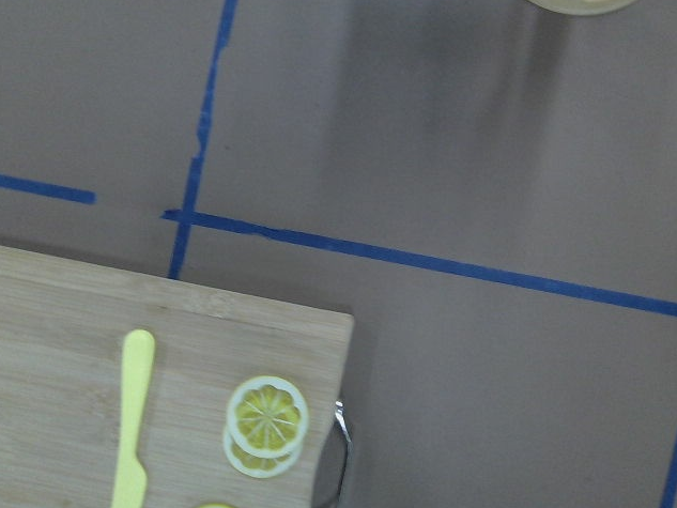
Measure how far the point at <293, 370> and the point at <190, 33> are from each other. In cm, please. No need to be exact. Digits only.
26

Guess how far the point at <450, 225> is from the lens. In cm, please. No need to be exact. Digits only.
37

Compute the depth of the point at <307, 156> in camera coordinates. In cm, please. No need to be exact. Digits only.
37

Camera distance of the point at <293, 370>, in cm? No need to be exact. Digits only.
36

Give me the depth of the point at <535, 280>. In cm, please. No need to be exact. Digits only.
37

